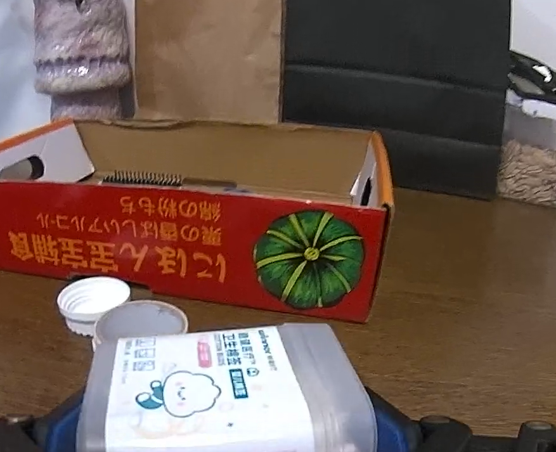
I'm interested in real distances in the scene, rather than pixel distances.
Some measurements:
Going straight from the spot at pixel (x=421, y=42) to the spot at pixel (x=416, y=148) covers 12.0 cm.
The estimated distance from the spot at pixel (x=246, y=237) to the spot at pixel (x=369, y=373) is 9.6 cm.
Between the spot at pixel (x=269, y=340) and the spot at pixel (x=482, y=104), the nearer to the camera turns out to be the spot at pixel (x=269, y=340).
